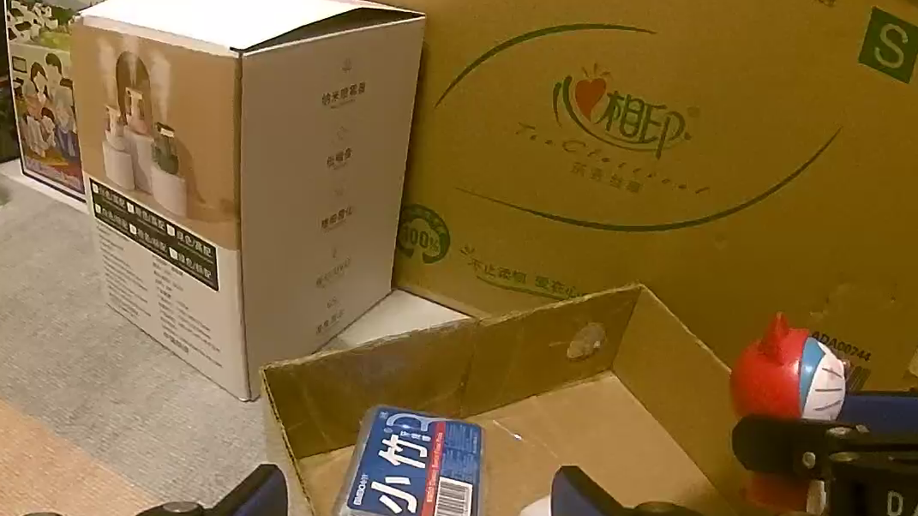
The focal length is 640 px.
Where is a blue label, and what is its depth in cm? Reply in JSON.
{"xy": [417, 490], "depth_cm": 23.5}
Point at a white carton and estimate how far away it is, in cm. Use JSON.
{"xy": [250, 156], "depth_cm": 24.4}
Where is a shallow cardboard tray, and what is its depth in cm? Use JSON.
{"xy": [464, 353], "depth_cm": 29.6}
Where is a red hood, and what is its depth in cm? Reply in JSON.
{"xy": [777, 367], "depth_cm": 19.2}
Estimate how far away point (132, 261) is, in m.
0.318
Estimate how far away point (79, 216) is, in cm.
43.3
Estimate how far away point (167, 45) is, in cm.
22.5
